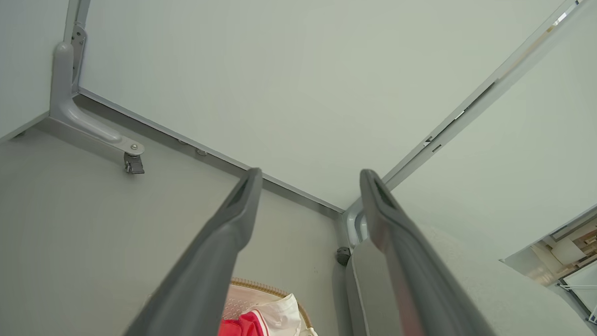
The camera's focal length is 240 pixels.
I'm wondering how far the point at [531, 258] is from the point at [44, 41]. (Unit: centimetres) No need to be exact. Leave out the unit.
471

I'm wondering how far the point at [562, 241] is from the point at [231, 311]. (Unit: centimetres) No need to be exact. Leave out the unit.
568

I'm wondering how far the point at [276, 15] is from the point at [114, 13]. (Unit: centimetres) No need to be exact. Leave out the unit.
37

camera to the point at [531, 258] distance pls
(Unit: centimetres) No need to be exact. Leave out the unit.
309

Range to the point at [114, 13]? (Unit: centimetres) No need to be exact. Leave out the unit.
54

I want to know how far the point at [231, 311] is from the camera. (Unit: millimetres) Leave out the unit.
483

